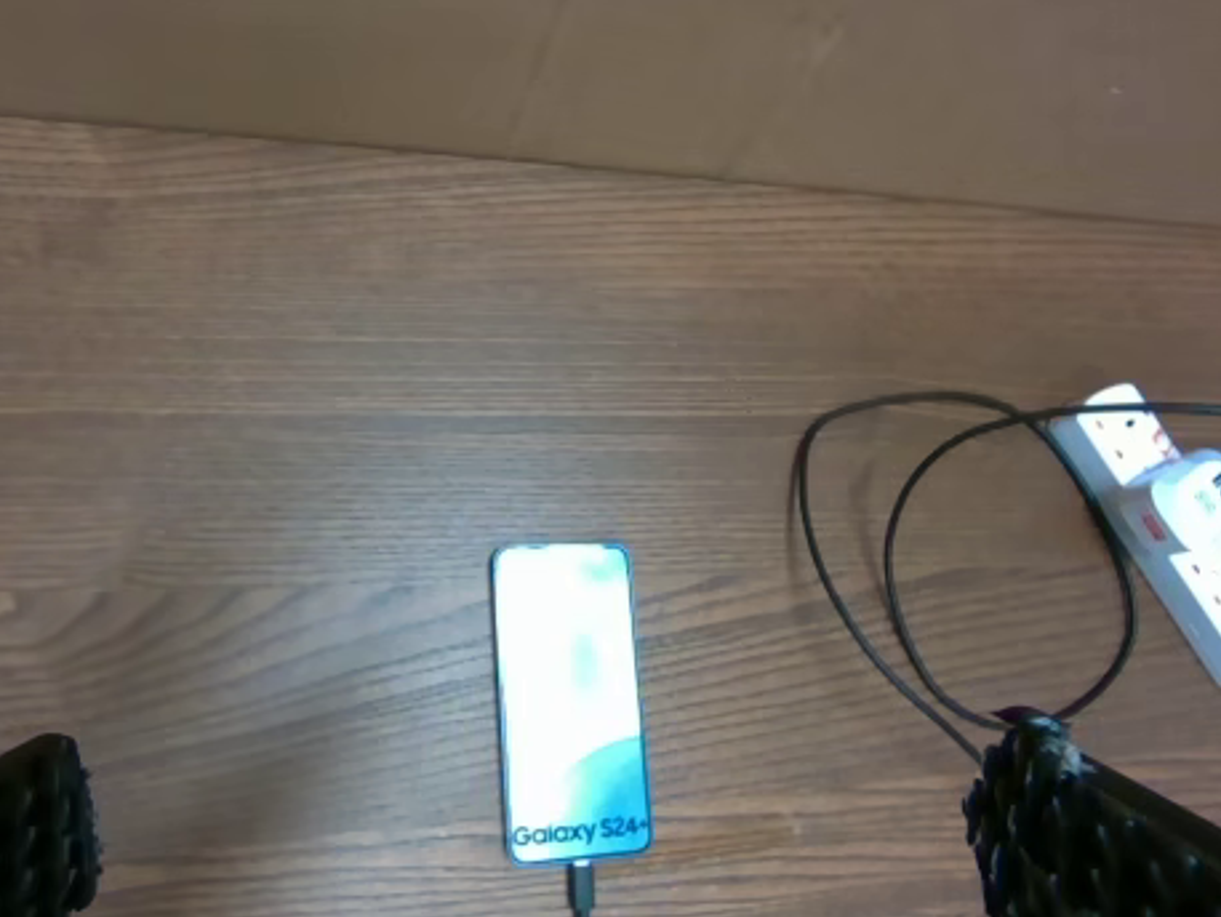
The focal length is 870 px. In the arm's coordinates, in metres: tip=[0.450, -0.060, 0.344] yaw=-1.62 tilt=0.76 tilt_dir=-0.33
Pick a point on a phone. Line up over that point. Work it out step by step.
Phone: at (574, 750)
Going straight down, the gripper lands at: (317, 729)
Error right in the image ≈ 0.128 m
Error up in the image ≈ -0.010 m
Image right, in the arm's axes = (cos(yaw), sin(yaw)) = (cos(-1.62), sin(-1.62)) = (-0.049, -0.999)
Image up, in the arm's axes = (-sin(yaw), cos(yaw)) = (0.999, -0.049)
Move = error right * image right + error up * image up = 0.128 * (-0.049, -0.999) + (-0.010) * (0.999, -0.049) = (-0.016, -0.127) m
Target = tip + move = (0.450, -0.060) + (-0.016, -0.127) = (0.434, -0.187) m
Length of the move = sqrt((-0.016)^2 + (-0.127)^2) = 0.128 m
Lined up to begin with (within 0.02 m)? 0.128 >= 0.02, so no
